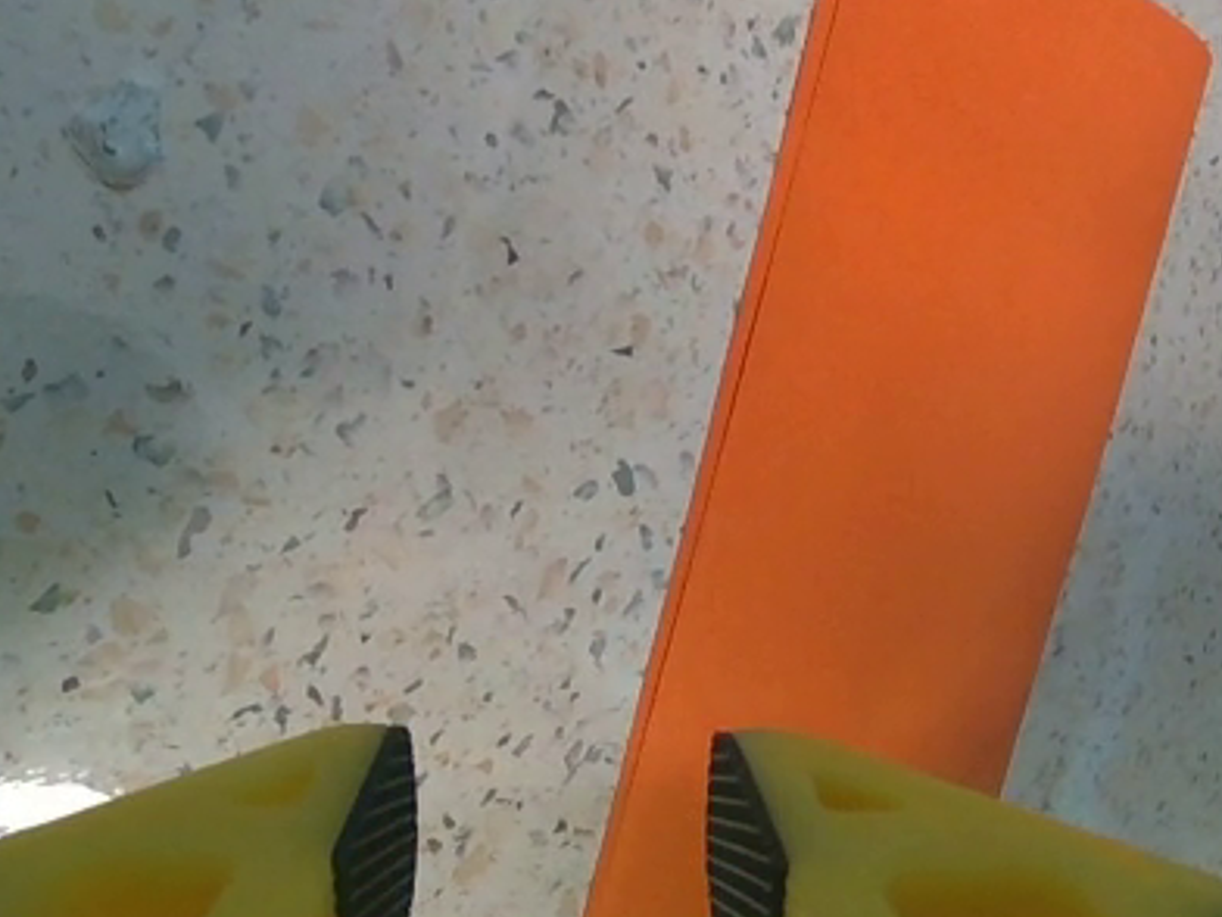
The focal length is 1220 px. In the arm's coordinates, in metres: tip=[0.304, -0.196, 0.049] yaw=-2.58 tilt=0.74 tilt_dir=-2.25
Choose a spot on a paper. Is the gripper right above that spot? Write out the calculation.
Paper: at (936, 435)
Spot straight below the gripper: (306, 601)
Gap right in the picture ≈ 0.108 m
Gap up in the picture ≈ -0.005 m, after correcting for the viewing angle (in raw pixels, the point is above the landing spot)
Picture right, in the arm's axes = (cos(yaw), sin(yaw)) = (cos(-2.58), sin(-2.58)) = (-0.846, -0.533)
Picture up, in the arm's axes = (-sin(yaw), cos(yaw)) = (0.533, -0.846)
Move = gap right × picture right + gap up × picture up = 0.108 × (-0.846, -0.533) + (-0.005) × (0.533, -0.846) = (-0.094, -0.053) m
New position = tip + move = (0.304, -0.196) + (-0.094, -0.053) = (0.210, -0.249) m
Length of the move = √((-0.094)² + (-0.053)²) = 0.108 m
Lined up (within 0.02 m)? 0.108 ≥ 0.02, so no
